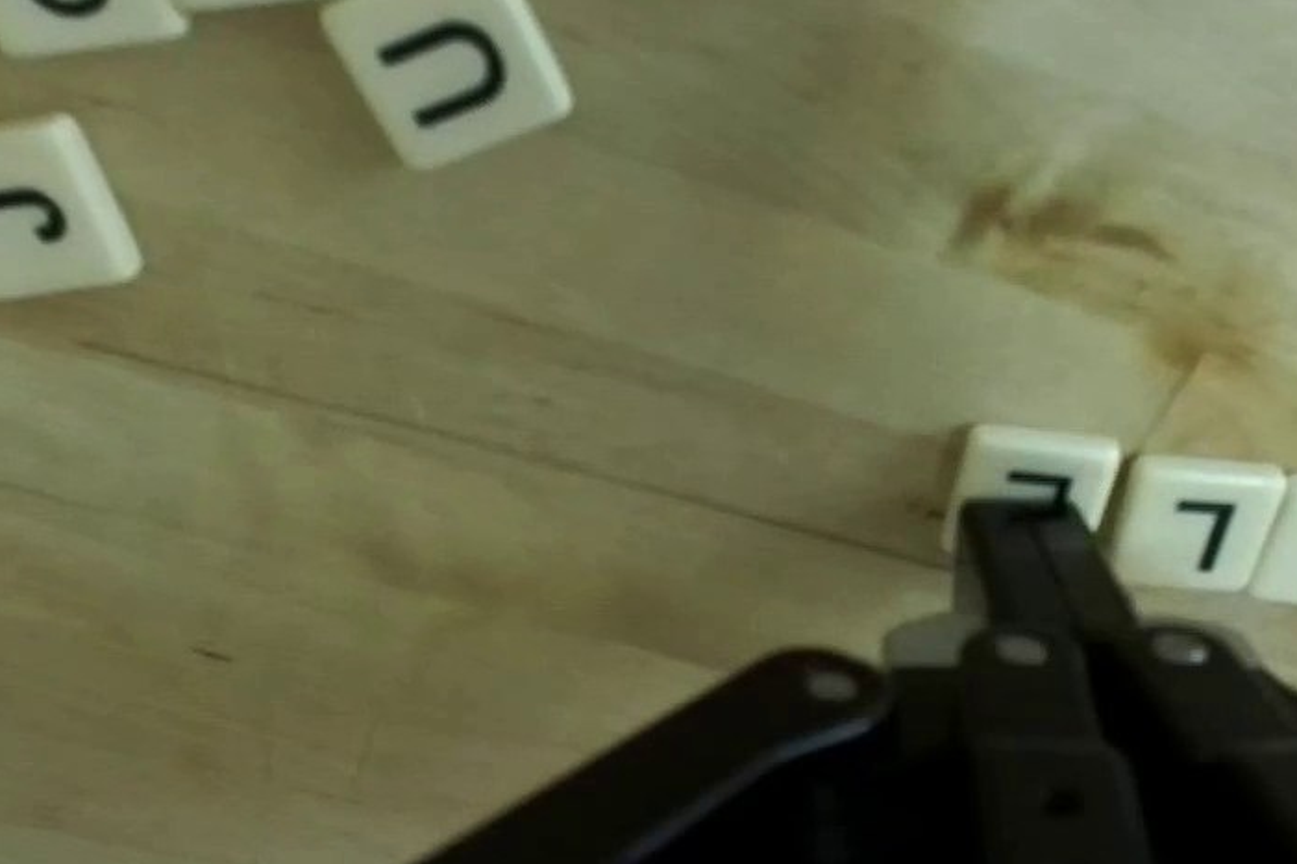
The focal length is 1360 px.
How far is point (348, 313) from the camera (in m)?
0.16
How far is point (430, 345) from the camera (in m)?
0.16
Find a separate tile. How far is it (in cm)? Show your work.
Location: (6, 180)
Edge pixels: (5, 124), (32, 295)
Size in pixels = sqrt((32 - 5)**2 + (295 - 124)**2) = 173 px
Physical size ~ 1.9 cm
Distance = focal length * physical size / size in pixels = 1360 * 1.9 / 173 = 14.9 cm
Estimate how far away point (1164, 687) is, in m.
0.12
